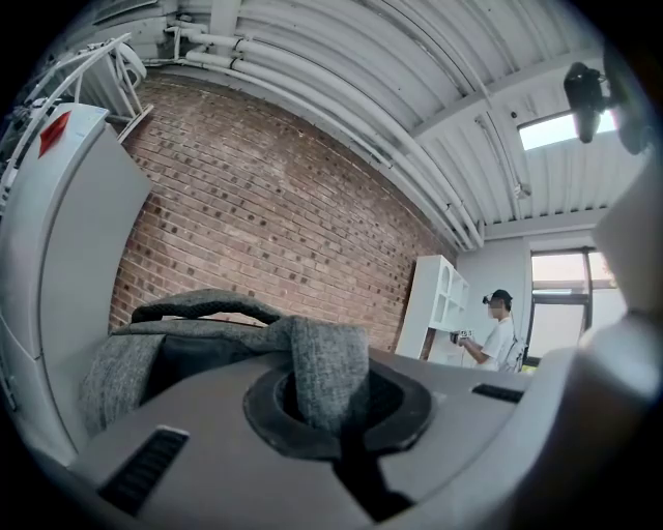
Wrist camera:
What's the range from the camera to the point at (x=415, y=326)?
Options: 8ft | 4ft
4ft
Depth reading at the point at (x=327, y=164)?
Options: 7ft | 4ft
4ft
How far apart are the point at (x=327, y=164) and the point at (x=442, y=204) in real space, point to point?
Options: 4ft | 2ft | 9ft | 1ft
4ft
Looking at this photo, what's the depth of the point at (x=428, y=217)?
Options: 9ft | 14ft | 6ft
6ft
